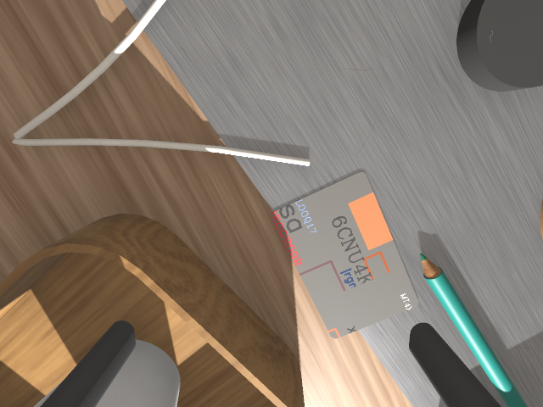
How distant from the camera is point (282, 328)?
7.19 inches

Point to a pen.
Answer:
(471, 333)

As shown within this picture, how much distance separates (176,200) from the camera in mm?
164

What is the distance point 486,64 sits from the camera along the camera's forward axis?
13.0 centimetres

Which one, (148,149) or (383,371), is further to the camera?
(383,371)

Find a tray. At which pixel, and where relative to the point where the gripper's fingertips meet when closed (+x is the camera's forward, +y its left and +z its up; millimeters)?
[114,294], offset (71, 90, -7)

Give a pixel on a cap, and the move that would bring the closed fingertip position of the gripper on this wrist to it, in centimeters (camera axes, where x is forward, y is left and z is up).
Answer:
[502,43], offset (2.4, -9.7, 11.2)

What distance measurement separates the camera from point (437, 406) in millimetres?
192

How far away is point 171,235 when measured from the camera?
16.5 centimetres

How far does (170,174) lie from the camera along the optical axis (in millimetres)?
160

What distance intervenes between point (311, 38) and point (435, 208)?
4.16 inches

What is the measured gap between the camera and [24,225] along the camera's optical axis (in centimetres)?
16.8

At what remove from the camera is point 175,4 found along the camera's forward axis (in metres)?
0.139

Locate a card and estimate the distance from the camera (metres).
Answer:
(346, 255), 0.167 metres

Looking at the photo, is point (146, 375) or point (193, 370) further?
point (193, 370)

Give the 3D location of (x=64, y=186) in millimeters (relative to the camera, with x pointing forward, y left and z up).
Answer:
(163, 110, 9)

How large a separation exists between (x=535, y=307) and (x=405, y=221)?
0.309 ft

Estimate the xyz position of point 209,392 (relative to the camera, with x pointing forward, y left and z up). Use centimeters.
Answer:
(19.1, 3.9, -11.8)

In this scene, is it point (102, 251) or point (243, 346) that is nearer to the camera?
point (102, 251)

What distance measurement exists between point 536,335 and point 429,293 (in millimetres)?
71

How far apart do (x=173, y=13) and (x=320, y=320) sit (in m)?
0.178
